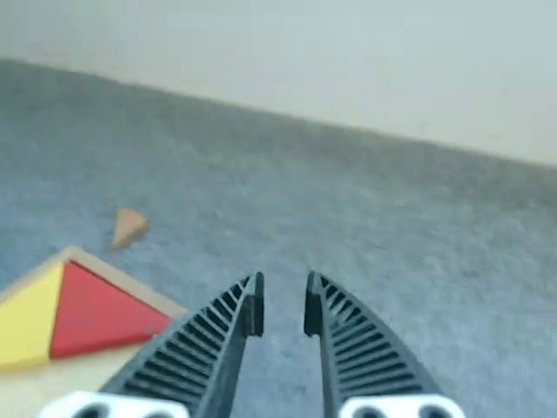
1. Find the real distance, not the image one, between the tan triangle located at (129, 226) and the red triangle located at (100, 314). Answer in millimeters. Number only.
81
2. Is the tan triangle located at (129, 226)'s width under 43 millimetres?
Yes.
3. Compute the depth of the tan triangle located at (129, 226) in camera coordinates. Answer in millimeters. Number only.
289
